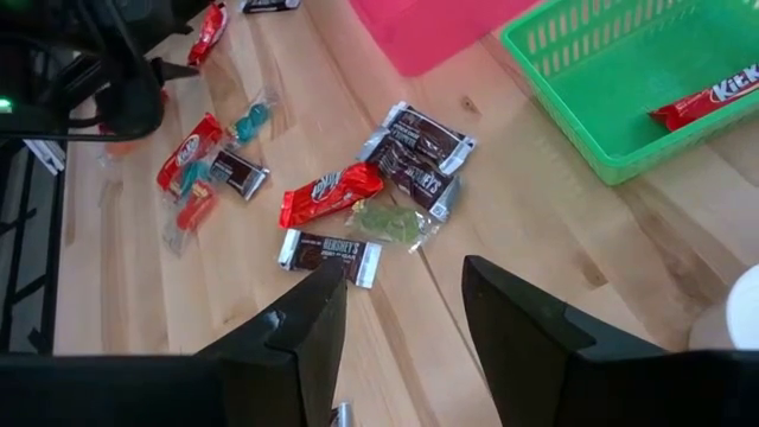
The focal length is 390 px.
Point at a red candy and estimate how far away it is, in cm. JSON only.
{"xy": [330, 195], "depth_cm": 28.7}
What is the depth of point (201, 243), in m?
0.345
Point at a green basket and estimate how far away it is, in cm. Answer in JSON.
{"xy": [614, 57], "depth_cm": 25.3}
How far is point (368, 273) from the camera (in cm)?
26.7
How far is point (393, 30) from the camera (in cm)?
27.2
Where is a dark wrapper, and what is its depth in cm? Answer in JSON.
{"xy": [306, 248], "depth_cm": 29.0}
